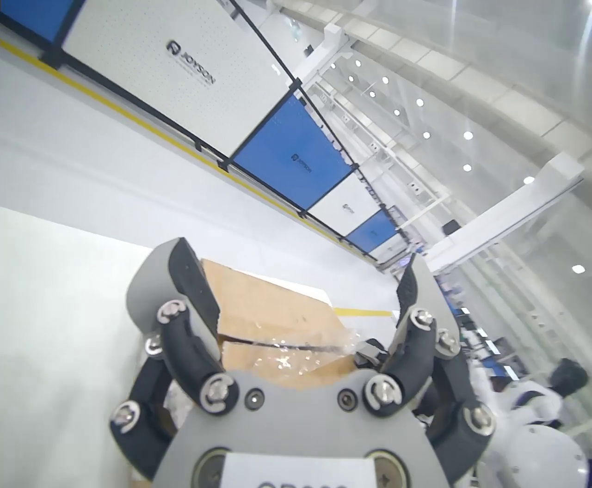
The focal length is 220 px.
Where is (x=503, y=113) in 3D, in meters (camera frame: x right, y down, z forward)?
(4.090, -2.656, 4.136)

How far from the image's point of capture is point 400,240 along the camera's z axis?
18.015 feet

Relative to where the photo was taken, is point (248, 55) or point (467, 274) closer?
point (248, 55)

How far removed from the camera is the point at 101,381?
0.838 ft

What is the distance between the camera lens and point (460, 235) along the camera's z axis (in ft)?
17.596

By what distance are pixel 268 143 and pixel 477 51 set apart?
17.191 ft

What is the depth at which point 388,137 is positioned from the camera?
21.998 feet

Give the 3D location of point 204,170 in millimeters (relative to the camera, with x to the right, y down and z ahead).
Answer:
(-922, -702, 2064)

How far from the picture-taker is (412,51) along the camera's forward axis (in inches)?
198.43

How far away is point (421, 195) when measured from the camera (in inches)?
248.73

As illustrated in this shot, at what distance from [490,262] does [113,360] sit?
7.813 m

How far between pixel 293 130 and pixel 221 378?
2.669 metres

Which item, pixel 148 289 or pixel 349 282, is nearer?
pixel 148 289

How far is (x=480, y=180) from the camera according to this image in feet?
18.637

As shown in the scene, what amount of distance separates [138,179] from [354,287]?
2976mm

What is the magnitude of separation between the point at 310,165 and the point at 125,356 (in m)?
2.858

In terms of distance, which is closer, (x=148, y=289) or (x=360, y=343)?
(x=148, y=289)

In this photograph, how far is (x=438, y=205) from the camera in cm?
615.7

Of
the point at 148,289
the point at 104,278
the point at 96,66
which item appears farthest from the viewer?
the point at 96,66

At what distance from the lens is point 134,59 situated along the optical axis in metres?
1.480

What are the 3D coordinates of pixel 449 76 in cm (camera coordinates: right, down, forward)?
(327.0, -373.3, 461.9)

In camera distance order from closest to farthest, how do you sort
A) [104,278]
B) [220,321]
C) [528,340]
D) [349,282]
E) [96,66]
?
1. [220,321]
2. [104,278]
3. [96,66]
4. [349,282]
5. [528,340]

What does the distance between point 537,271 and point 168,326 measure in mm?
8017
